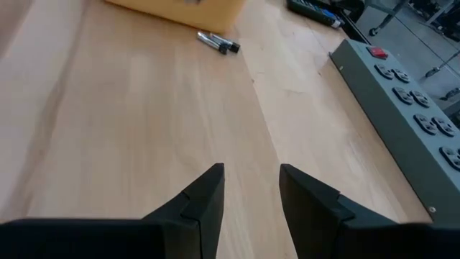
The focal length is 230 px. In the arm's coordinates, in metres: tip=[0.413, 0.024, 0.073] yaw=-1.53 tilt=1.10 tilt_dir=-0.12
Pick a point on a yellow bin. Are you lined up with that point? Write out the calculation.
Yellow bin: pixel (208, 14)
Spot straight below the gripper: (211, 226)
Error right in the picture ≈ -0.027 m
Error up in the picture ≈ 0.247 m
Picture right, in the arm's axes = (cos(yaw), sin(yaw)) = (cos(-1.53), sin(-1.53)) = (0.041, -0.999)
Picture up, in the arm's axes = (-sin(yaw), cos(yaw)) = (0.999, 0.041)
Move = error right × picture right + error up × picture up = -0.027 × (0.041, -0.999) + 0.247 × (0.999, 0.041) = (0.246, 0.037) m
New position = tip + move = (0.413, 0.024) + (0.246, 0.037) = (0.659, 0.061) m
Length of the move = √(0.246² + 0.037²) = 0.249 m
Lined up (within 0.02 m)? 0.249 ≥ 0.02, so no
